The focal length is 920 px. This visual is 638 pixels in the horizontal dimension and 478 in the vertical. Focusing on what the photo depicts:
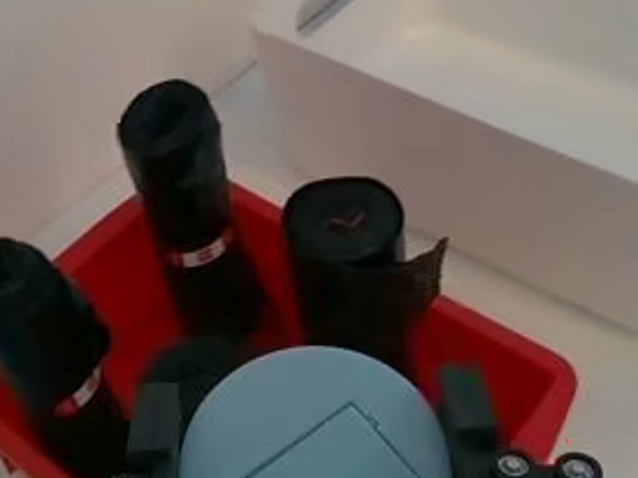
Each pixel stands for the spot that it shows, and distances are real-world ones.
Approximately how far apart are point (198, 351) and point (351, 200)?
85mm

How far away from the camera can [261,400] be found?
182 mm

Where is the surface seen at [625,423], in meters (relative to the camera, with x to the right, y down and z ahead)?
(0.148, 0.088, 0.468)

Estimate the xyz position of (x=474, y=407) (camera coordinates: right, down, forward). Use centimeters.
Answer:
(2.9, 3.1, 17.7)

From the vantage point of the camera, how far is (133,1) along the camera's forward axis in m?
0.552

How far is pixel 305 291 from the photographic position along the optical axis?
0.355m

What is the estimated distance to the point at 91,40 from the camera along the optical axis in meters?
0.541

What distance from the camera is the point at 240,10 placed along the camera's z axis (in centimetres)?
63.8

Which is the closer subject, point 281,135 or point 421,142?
point 421,142

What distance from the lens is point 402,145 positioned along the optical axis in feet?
1.646

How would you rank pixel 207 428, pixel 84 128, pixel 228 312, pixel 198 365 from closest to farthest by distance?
pixel 207 428, pixel 198 365, pixel 228 312, pixel 84 128

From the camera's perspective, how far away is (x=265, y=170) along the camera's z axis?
602mm

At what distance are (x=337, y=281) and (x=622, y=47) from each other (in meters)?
0.349

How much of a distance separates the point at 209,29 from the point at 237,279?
0.765 ft

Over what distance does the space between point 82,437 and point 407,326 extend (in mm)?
152

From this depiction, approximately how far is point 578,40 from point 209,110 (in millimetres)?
320

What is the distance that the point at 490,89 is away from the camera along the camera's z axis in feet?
2.078

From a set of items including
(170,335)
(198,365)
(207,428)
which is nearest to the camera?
(207,428)

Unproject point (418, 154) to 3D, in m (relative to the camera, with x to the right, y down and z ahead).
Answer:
(0.054, -0.046, 0.497)

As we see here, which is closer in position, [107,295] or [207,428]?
[207,428]

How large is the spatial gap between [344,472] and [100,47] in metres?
0.430

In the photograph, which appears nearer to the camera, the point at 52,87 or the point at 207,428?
the point at 207,428

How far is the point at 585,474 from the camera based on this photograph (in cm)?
16.6
